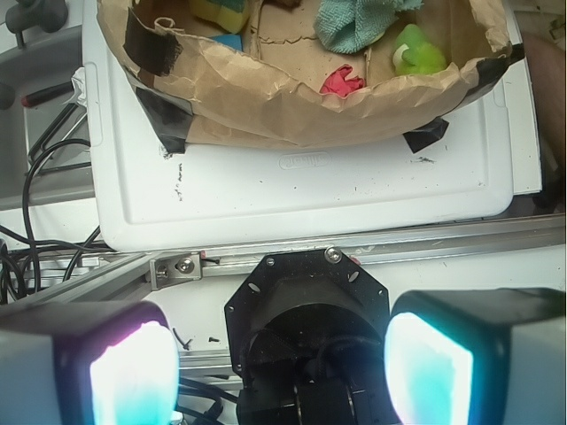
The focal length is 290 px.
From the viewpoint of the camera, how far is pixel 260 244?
0.948 feet

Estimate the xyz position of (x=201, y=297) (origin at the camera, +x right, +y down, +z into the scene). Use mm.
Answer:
(-68, 82, 295)

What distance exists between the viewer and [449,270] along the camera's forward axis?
28.6cm

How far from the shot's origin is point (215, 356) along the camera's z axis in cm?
29.1

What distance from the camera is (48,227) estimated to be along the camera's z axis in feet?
0.999

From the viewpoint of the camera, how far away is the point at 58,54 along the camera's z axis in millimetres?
310

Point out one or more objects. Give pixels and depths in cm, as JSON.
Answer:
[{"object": "metal rail", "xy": [372, 246], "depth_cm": 28.8}]

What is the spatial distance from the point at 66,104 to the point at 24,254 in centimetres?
17.2

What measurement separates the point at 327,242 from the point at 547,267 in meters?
0.242

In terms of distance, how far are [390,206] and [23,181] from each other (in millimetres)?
395

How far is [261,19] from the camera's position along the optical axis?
273mm

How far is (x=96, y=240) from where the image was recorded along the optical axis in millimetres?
300

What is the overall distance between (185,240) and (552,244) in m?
0.387

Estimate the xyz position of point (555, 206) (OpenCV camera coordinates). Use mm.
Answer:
(309, -10, 284)

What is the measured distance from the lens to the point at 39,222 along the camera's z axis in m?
0.305
